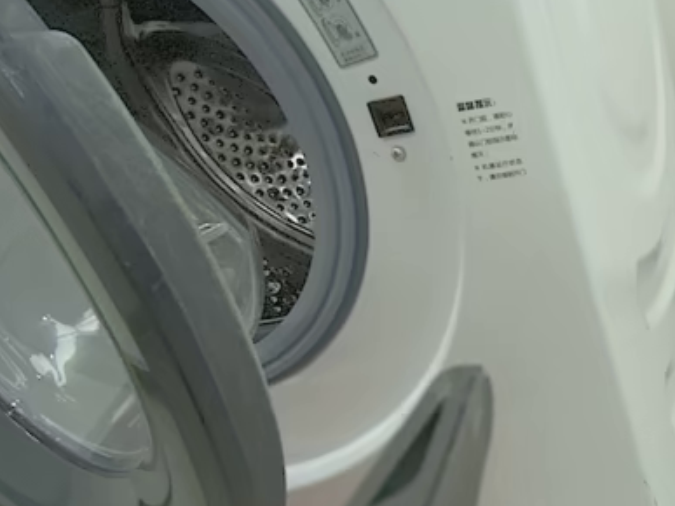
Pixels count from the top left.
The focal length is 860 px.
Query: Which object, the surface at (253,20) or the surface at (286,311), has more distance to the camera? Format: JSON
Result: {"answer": "surface at (286,311)"}
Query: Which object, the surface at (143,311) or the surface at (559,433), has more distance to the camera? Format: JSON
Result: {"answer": "surface at (559,433)"}
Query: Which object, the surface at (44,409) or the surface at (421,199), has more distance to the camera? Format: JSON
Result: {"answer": "surface at (44,409)"}
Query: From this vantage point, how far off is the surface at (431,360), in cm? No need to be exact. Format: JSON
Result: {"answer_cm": 53}
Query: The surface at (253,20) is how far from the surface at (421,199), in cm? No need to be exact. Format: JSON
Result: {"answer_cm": 12}
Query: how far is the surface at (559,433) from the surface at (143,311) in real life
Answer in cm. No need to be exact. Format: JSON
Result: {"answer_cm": 27}
